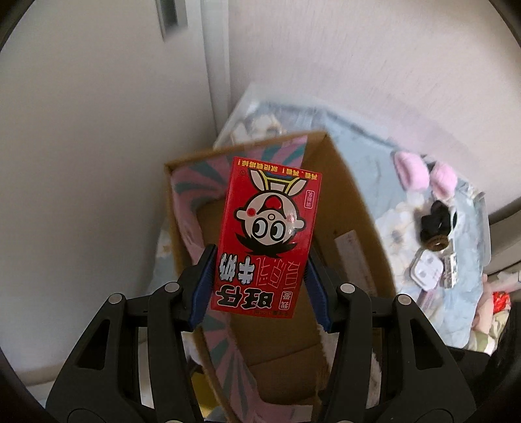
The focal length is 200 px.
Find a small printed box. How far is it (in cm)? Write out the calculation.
Pixel: (270, 209)
Opposite edges: (220, 232), (309, 247)
Size in pixels = √((309 − 220)² + (247 − 232)²) = 90 px
Real size ≈ 4.6 cm
Depth = focal length × real size / size in pixels = 200 × 4.6 / 90 = 10.2 cm
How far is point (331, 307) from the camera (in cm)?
6.9
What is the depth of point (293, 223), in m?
0.100
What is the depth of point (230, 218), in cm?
9.8
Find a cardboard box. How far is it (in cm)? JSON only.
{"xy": [281, 351], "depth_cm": 20.4}
